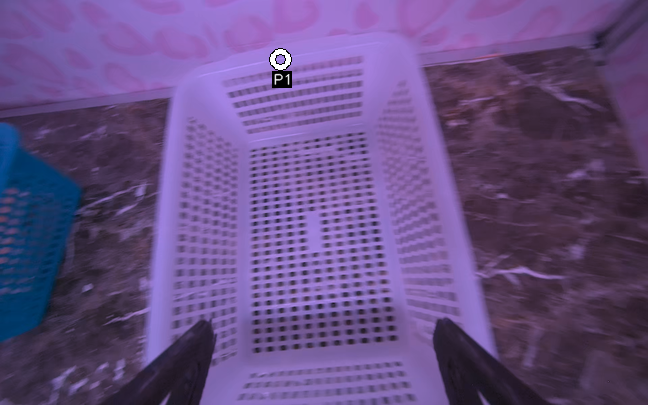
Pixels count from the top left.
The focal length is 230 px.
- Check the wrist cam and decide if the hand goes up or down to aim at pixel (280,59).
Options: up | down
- up
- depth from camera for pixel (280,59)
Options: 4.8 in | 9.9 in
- 9.9 in
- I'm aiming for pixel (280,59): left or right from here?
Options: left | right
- left
